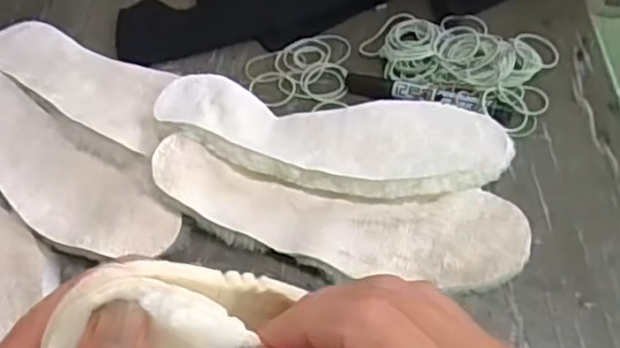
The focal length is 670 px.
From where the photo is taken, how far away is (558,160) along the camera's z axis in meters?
0.531

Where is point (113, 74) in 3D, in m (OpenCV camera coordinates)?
(-0.175, -0.088, 0.607)

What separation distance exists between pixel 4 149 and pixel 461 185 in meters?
0.379

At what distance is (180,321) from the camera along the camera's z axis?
0.208 meters

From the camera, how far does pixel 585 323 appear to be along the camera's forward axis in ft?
1.498

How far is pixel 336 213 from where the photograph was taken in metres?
0.506

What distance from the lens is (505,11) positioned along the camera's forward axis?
24.69 inches

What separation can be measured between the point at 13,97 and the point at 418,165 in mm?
361

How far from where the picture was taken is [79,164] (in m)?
0.552

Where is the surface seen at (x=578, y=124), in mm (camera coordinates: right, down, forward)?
(217, -40, 546)

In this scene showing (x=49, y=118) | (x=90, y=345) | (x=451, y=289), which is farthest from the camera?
(x=49, y=118)

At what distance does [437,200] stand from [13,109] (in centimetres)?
37.5

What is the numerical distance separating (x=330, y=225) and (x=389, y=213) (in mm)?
44

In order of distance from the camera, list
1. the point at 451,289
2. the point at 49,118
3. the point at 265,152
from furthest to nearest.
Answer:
the point at 49,118 > the point at 265,152 > the point at 451,289

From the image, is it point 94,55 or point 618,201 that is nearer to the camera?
point 618,201

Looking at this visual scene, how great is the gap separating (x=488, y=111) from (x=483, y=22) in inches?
4.43

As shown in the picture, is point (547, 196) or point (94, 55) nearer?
point (547, 196)

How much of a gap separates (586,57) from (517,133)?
0.102 m

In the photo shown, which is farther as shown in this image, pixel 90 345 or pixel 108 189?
pixel 108 189

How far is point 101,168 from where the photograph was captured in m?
0.545

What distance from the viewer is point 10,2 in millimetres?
705

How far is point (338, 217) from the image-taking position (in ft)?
1.654

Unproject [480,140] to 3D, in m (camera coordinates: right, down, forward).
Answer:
(0.133, -0.026, 0.527)
